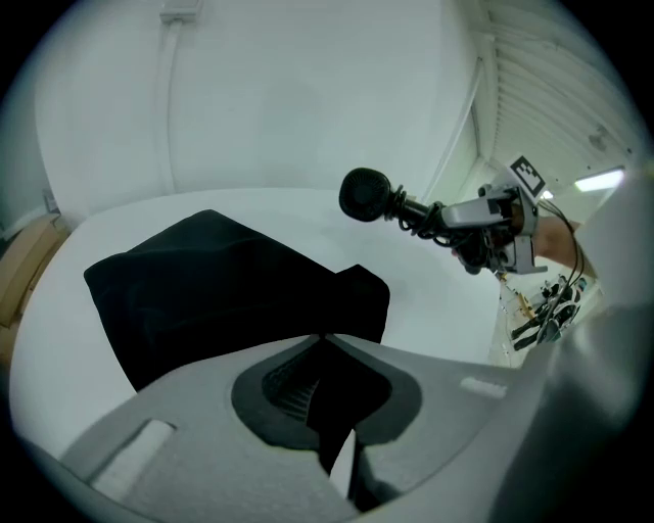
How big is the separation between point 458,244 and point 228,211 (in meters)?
0.417

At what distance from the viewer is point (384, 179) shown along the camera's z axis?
0.579 feet

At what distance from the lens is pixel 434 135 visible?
0.835 m

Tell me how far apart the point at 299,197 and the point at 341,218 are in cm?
13.8

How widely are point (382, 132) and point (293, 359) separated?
89.9 centimetres

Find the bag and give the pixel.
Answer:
(225, 286)

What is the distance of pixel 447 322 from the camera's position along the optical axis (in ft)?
0.804

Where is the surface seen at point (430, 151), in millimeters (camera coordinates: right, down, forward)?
(854, -857, 950)

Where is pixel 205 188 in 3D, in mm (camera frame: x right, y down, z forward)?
(-353, -207, 369)

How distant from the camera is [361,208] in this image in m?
0.203

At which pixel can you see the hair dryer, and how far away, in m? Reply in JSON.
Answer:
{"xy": [367, 194], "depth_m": 0.193}

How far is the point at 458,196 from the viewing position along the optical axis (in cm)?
279.0

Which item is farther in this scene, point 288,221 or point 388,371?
point 288,221

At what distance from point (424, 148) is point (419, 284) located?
1168 mm

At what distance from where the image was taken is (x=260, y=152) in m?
0.402

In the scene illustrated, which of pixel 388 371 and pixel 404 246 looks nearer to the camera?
pixel 388 371

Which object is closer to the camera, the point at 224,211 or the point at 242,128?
the point at 224,211

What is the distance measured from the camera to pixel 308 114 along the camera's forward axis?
0.395m

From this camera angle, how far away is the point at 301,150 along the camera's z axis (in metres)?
0.475
